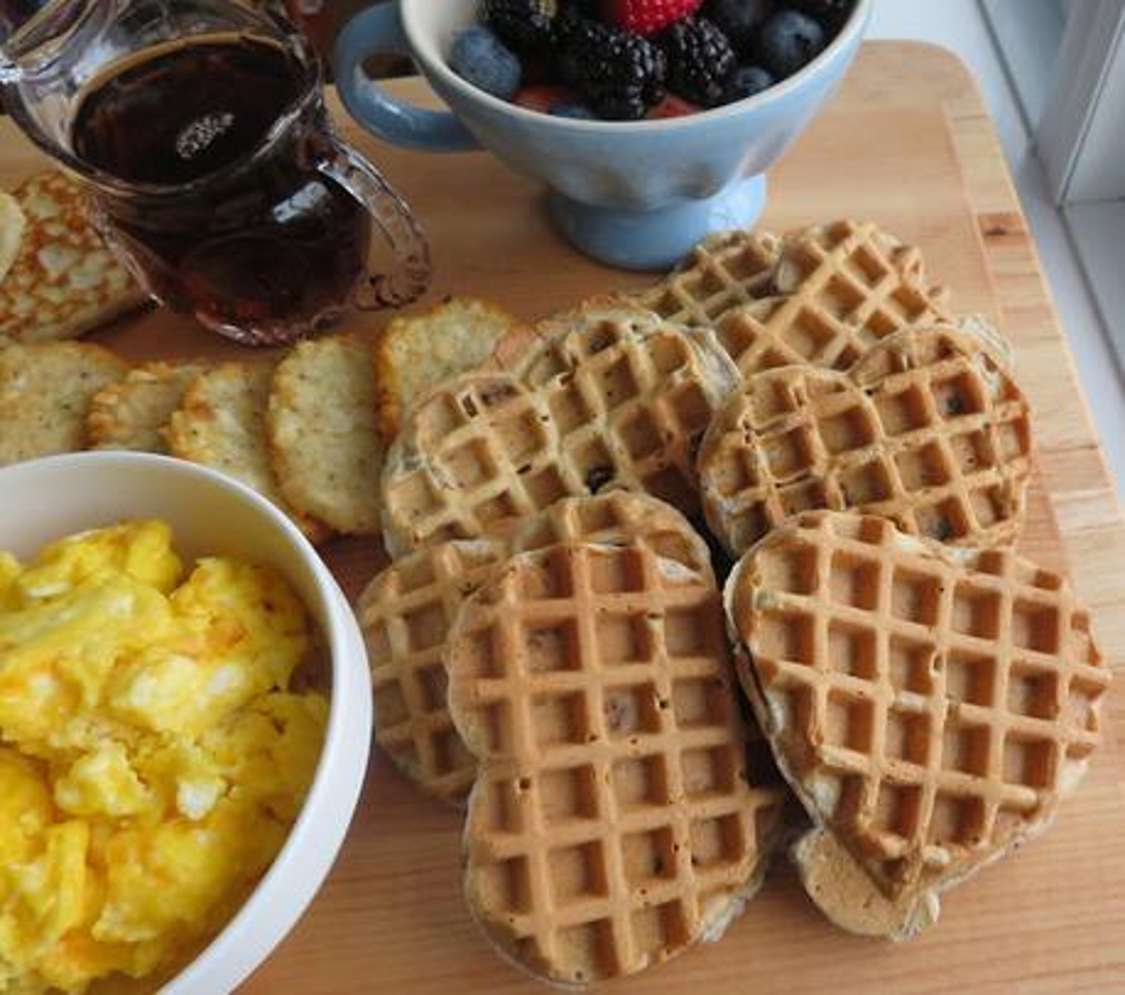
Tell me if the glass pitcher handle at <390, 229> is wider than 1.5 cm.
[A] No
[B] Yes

[B] Yes

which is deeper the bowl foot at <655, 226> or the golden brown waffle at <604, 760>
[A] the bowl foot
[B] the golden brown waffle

[A] the bowl foot

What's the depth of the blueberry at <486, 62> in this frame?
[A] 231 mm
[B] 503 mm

[B] 503 mm

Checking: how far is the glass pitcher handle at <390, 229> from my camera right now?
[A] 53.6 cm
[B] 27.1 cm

[A] 53.6 cm

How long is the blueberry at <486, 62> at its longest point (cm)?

2.0 cm.

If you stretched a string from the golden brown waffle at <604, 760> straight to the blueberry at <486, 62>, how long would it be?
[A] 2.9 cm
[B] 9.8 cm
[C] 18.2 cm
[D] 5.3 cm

[C] 18.2 cm

